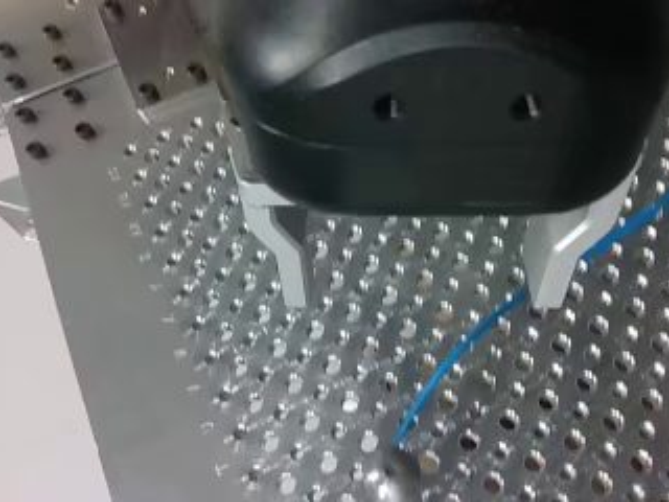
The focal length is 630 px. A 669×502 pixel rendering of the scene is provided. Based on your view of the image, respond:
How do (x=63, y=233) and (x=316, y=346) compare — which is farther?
(x=63, y=233)

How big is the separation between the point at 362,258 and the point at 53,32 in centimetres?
26.3

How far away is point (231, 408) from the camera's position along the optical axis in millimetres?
294

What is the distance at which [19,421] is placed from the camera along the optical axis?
31.2 centimetres

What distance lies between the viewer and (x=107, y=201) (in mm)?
358

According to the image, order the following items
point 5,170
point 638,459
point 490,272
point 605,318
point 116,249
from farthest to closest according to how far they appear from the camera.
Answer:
point 5,170 > point 116,249 > point 490,272 > point 605,318 > point 638,459

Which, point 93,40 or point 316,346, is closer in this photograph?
point 316,346

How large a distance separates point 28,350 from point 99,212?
80 millimetres

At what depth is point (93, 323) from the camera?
325 mm

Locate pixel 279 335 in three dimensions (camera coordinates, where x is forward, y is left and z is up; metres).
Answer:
(0.308, 0.027, -0.041)

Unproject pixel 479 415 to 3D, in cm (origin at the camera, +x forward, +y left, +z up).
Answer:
(27.8, -6.5, -7.3)

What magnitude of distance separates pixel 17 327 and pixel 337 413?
0.177m

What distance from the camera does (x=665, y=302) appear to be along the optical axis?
291 mm

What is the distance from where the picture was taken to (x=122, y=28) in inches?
16.33

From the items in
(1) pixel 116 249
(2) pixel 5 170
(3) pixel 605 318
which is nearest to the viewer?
(3) pixel 605 318

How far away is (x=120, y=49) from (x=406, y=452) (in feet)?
0.977

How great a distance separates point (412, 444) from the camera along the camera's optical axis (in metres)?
0.276

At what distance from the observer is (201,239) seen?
0.339 m

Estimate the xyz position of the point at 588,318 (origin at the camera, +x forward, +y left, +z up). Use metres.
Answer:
(0.292, -0.120, -0.032)

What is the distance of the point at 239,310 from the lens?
1.052 feet

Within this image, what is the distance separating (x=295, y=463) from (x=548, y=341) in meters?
0.128

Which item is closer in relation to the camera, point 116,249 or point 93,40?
point 116,249

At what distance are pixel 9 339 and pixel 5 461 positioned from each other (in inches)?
2.54
